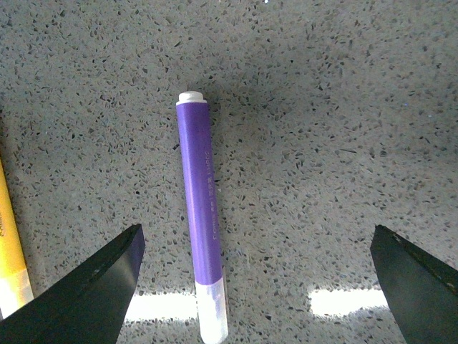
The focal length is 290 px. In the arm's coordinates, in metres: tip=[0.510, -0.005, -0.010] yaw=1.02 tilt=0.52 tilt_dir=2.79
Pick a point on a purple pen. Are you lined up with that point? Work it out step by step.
Purple pen: pixel (191, 107)
Spot straight below the gripper: (255, 215)
Error right in the image: about -0.031 m
Error up in the image: about 0.053 m
Image right, in the arm's axes = (cos(yaw), sin(yaw)) = (cos(1.02), sin(1.02)) = (0.523, 0.852)
Image up, in the arm's axes = (-sin(yaw), cos(yaw)) = (-0.852, 0.523)
Move = error right * image right + error up * image up = -0.031 * (0.523, 0.852) + 0.053 * (-0.852, 0.523) = (-0.061, 0.001) m
Target = tip + move = (0.510, -0.005) + (-0.061, 0.001) = (0.449, -0.004) m
Distance to move = sqrt((-0.061)^2 + 0.001^2) = 0.061 m
Lined up (within 0.02 m)? 0.061 >= 0.02, so no
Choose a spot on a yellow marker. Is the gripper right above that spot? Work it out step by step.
Yellow marker: pixel (16, 294)
Spot straight below the gripper: (255, 215)
Error right in the image: about -0.134 m
Error up in the image: about -0.049 m
Image right, in the arm's axes = (cos(yaw), sin(yaw)) = (cos(1.02), sin(1.02)) = (0.523, 0.852)
Image up, in the arm's axes = (-sin(yaw), cos(yaw)) = (-0.852, 0.523)
Move = error right * image right + error up * image up = -0.134 * (0.523, 0.852) + (-0.049) * (-0.852, 0.523) = (-0.028, -0.140) m
Target = tip + move = (0.510, -0.005) + (-0.028, -0.140) = (0.482, -0.145) m
Distance to move = sqrt((-0.028)^2 + (-0.140)^2) = 0.143 m
Lined up (within 0.02 m)? 0.143 >= 0.02, so no
